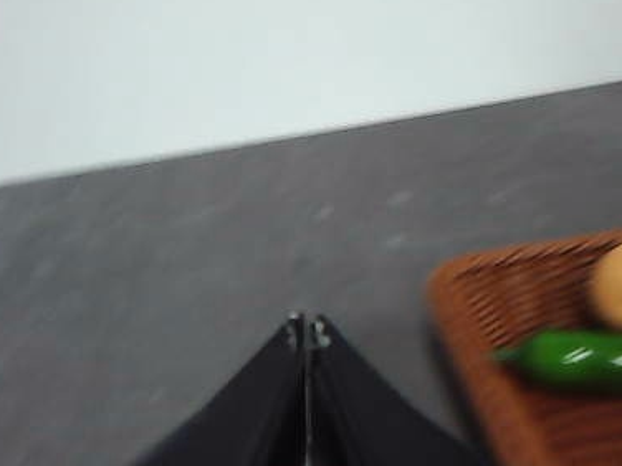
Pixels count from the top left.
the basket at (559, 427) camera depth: 37.2 centimeters
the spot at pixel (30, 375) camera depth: 48.7 centimeters
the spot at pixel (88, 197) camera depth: 73.4 centimeters
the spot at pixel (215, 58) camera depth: 74.5 centimeters
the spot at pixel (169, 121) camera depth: 76.9 centimeters
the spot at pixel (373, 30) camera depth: 75.3 centimeters
